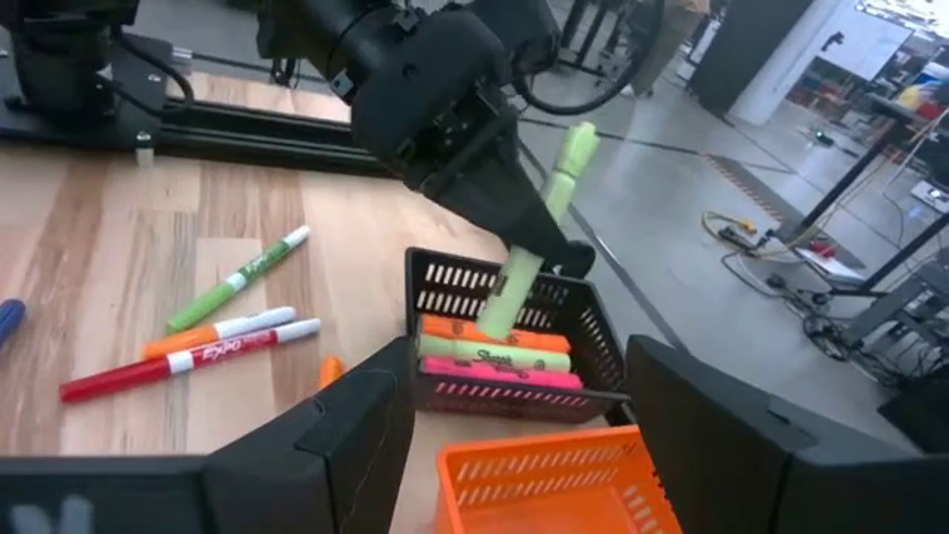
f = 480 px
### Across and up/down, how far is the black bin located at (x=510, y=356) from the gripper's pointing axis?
Shift 1.4 cm to the right and 12.4 cm down.

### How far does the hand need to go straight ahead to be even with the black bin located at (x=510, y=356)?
I'd say 20.5 cm.

